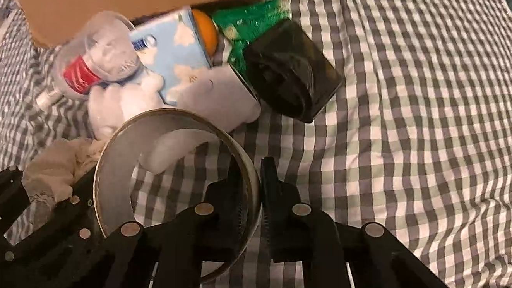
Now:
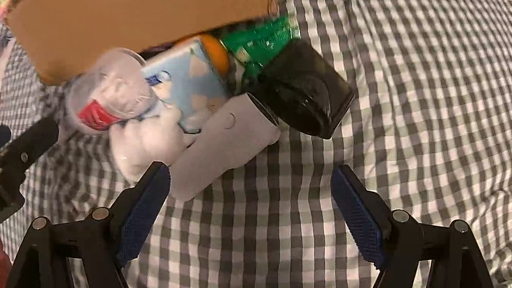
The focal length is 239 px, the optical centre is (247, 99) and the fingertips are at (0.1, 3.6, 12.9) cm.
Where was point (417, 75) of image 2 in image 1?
[409, 71]
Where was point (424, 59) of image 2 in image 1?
[417, 58]
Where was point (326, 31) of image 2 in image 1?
[318, 21]
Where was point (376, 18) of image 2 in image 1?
[370, 15]
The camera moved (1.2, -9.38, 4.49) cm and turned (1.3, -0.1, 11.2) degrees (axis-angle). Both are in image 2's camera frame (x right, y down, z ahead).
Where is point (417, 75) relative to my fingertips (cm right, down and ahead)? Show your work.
Same point in image 1: (409, 71)
Lens distortion: too large to triangulate
Depth ≈ 19.1 cm
Right of the camera ≈ 16.8 cm
Down from the camera ≈ -2.4 cm
Offset = (right, down, depth) - fingertips = (16.8, -2.4, 19.1) - (0.1, 3.6, 12.9) = (16.7, -6.0, 6.2) cm
Between the fingers? no
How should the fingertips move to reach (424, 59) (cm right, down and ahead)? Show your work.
Same point in image 1: (417, 58)
Lens distortion: too large to triangulate
Depth ≈ 19.5 cm
Right of the camera ≈ 18.4 cm
Down from the camera ≈ -4.1 cm
Offset = (right, down, depth) - fingertips = (18.4, -4.1, 19.5) - (0.1, 3.6, 12.9) = (18.3, -7.7, 6.6) cm
Between the fingers? no
